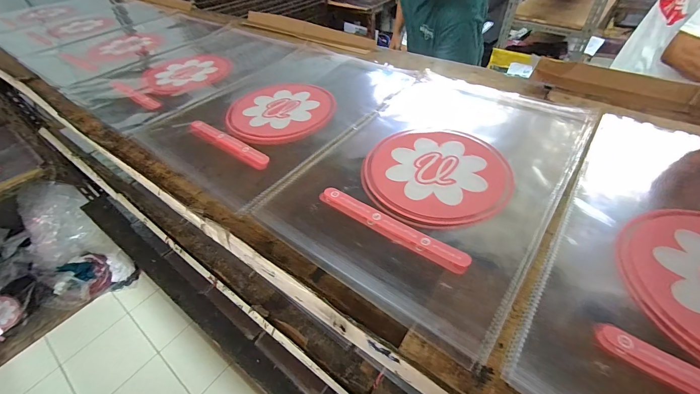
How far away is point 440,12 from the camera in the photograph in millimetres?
1113

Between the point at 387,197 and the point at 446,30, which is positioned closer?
the point at 387,197

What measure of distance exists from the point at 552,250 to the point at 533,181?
8.9 centimetres

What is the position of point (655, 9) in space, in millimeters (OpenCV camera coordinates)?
(1205, -737, 1215)

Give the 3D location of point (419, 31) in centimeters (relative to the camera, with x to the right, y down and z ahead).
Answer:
(27.1, -64.6, 120.7)

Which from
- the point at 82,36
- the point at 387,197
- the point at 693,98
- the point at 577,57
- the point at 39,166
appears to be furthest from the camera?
the point at 577,57

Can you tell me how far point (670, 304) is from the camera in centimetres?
23.4

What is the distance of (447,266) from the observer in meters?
0.269

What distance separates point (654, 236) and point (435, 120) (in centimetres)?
25.9

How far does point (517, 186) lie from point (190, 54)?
68.1cm

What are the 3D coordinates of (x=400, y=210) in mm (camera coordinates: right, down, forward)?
(52, 14, 319)

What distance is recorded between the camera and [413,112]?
451 mm

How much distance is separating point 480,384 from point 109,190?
1099 mm

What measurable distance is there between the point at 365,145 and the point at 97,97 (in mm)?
486

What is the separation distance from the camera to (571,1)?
7.084 feet

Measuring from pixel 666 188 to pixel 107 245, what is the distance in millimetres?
2244

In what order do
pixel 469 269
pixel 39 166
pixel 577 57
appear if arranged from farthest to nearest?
1. pixel 577 57
2. pixel 39 166
3. pixel 469 269

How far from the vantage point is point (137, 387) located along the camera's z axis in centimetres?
140.8

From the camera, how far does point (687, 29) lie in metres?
1.013

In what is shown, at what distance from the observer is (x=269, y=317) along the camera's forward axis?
590 mm

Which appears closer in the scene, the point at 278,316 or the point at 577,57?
the point at 278,316

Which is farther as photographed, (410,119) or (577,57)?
(577,57)

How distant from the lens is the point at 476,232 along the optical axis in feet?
0.962
